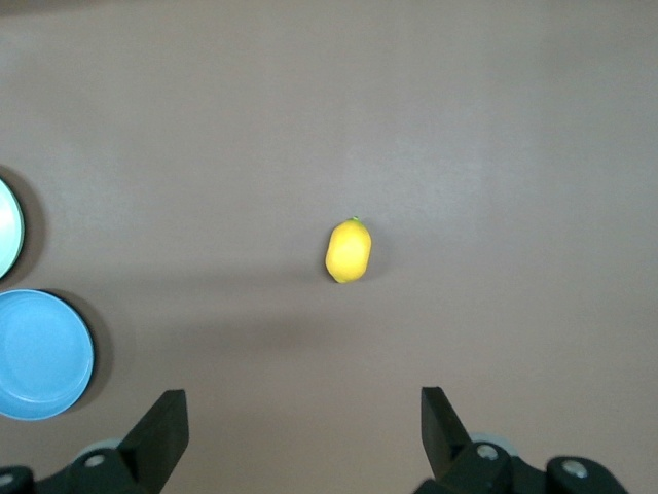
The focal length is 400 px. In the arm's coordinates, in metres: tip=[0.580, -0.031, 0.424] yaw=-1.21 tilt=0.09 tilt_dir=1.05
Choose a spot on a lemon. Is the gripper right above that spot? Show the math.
Lemon: pixel (348, 252)
Where the gripper would land: (336, 277)
Offset right in the image ≈ 0.016 m
Offset up in the image ≈ 0.036 m
Image right, in the arm's axes = (cos(yaw), sin(yaw)) = (cos(-1.21), sin(-1.21)) = (0.353, -0.936)
Image up, in the arm's axes = (-sin(yaw), cos(yaw)) = (0.936, 0.353)
Move = offset right × image right + offset up × image up = 0.016 × (0.353, -0.936) + 0.036 × (0.936, 0.353) = (0.039, -0.002) m
Target = tip + move = (0.580, -0.031) + (0.039, -0.002) = (0.619, -0.033) m
Distance to move = √(0.039² + (-0.002)²) = 0.039 m
Lined up (within 0.02 m)? 0.039 ≥ 0.02, so no
